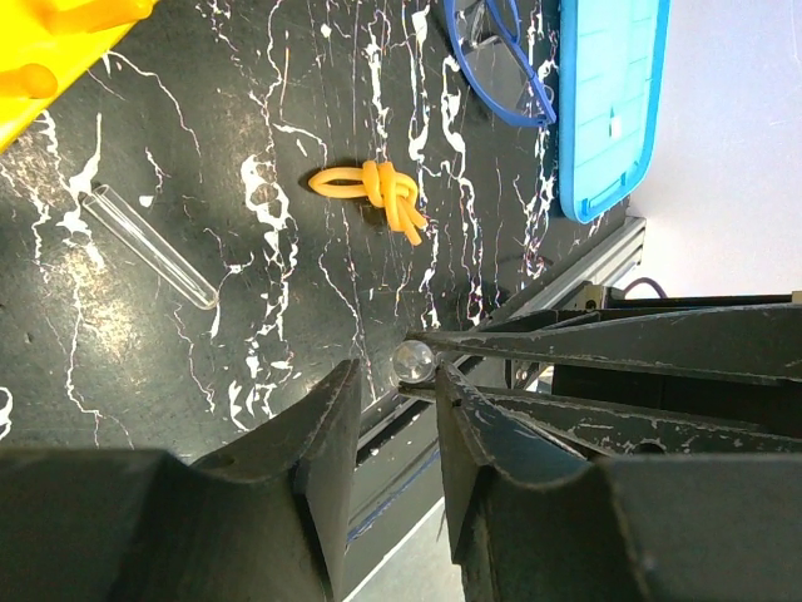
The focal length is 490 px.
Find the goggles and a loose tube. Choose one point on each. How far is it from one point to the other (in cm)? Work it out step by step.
Goggles: at (501, 63), depth ≈ 39.4 cm
Loose tube: at (144, 245), depth ≈ 22.8 cm
Difference in the image plane ≈ 26.2 cm
Depth difference = 39.4 - 22.8 = 16.6 cm
Total distance = √(difference in the image plane² + depth difference²) = √(26.2² + 16.6²) = 31.0 cm
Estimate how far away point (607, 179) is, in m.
0.592
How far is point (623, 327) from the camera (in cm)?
15.7
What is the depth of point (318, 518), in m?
0.074
